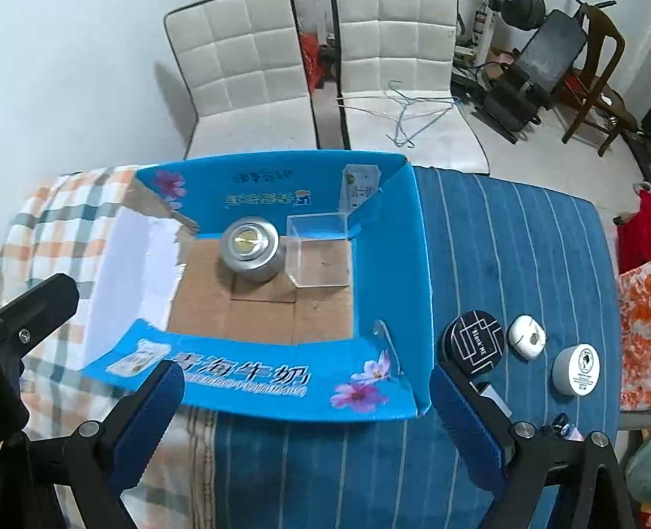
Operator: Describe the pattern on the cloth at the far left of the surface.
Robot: It has a checked pattern in pale orange, grey-green and off-white.
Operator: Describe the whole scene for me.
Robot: An open blue cardboard box holding a metallic round item and a clear plastic container sits on a cloth-covered surface, with a few small round objects to its right. Two black gripper arms reach in from the bottom corners. Behind the surface are two white padded chairs, with a wooden chair and other items further back.
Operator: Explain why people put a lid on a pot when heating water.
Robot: A lid keeps heat and steam in, so the water boils faster.
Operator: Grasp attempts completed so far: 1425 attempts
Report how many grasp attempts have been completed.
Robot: So far, 1425 grasp attempts have been completed.
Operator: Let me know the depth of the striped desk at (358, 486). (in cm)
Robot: 27.8
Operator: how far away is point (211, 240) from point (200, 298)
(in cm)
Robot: 8.1
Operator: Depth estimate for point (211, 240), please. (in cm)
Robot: 39.3
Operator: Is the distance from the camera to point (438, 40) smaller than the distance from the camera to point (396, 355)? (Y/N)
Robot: N
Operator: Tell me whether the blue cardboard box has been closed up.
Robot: No, the blue box is open.
